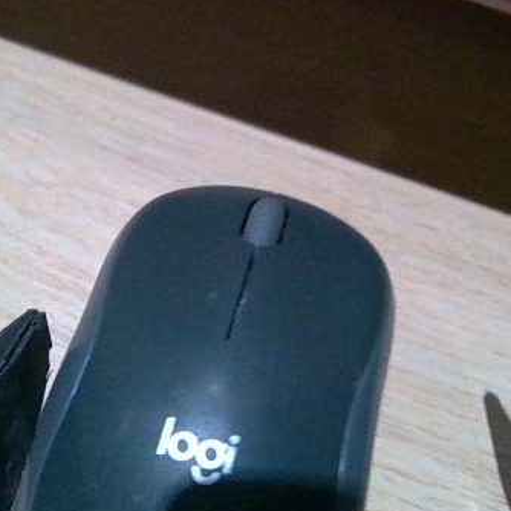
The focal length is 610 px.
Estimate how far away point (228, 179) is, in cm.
15.7
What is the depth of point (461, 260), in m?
0.152
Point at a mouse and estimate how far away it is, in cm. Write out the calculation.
Position in the image: (208, 416)
Endpoints: (62, 361), (376, 413)
Span in the image = √((376 − 62)² + (413 − 361)²) = 318 px
Actual span ≈ 5.2 cm
Distance from the camera = focal length × actual span / span in the image = 610 × 5.2 / 318 = 10.0 cm
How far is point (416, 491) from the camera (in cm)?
12.0
